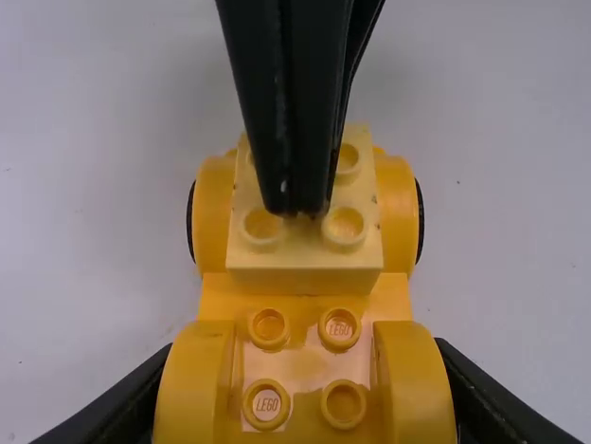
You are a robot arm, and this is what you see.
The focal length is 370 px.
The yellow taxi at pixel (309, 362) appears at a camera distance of 81 mm.
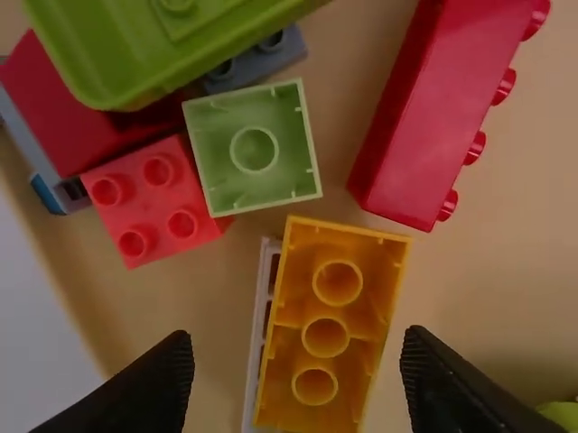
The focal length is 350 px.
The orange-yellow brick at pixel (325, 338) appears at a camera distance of 101 mm.
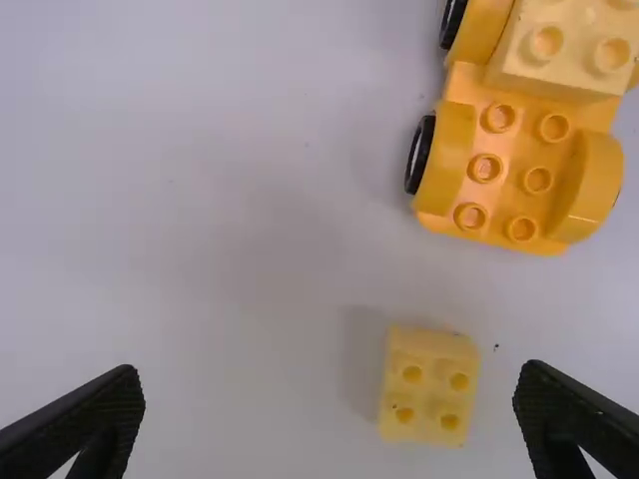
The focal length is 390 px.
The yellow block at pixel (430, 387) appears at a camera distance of 138 mm.
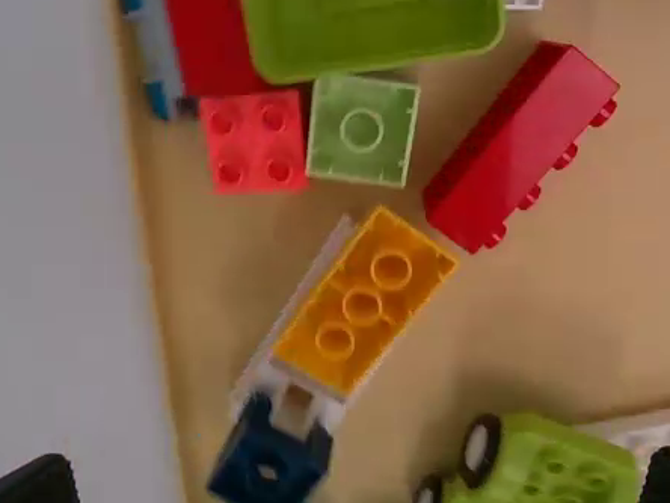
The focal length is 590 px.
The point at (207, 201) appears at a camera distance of 227 mm.
